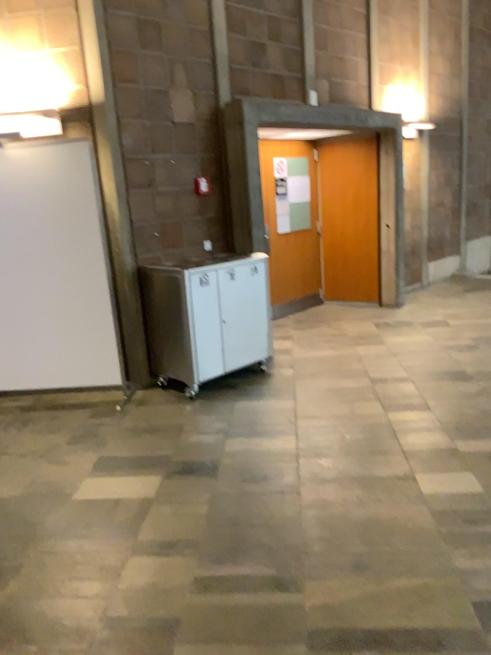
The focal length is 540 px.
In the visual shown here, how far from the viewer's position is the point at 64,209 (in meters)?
3.90

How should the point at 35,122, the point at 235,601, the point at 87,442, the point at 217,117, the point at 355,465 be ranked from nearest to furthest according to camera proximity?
the point at 235,601, the point at 355,465, the point at 87,442, the point at 35,122, the point at 217,117

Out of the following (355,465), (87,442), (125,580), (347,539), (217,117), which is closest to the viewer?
(125,580)

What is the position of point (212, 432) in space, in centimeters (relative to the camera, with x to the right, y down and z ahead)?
(-23, 70, 357)

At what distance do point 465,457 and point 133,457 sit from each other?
6.33 ft

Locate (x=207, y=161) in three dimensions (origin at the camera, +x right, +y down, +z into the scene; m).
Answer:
(-0.34, -1.43, 4.70)

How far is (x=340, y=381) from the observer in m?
4.34

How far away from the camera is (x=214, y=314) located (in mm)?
4184

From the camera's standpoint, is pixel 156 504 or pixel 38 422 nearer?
pixel 156 504

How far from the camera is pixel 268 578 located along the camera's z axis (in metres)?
2.18

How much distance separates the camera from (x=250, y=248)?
493cm

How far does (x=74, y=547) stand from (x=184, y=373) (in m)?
1.83

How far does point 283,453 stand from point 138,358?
5.80ft

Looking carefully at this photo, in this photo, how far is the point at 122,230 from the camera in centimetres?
418

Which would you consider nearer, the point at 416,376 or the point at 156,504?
the point at 156,504

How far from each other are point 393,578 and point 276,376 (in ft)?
8.27

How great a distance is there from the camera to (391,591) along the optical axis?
2062mm

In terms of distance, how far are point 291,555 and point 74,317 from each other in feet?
8.38

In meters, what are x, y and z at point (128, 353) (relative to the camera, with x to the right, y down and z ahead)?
(-0.96, 0.22, 4.38)

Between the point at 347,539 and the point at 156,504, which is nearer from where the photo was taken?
the point at 347,539

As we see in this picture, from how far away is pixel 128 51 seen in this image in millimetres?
4055

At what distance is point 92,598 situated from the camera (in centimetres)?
213

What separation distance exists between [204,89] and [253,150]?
0.65 meters
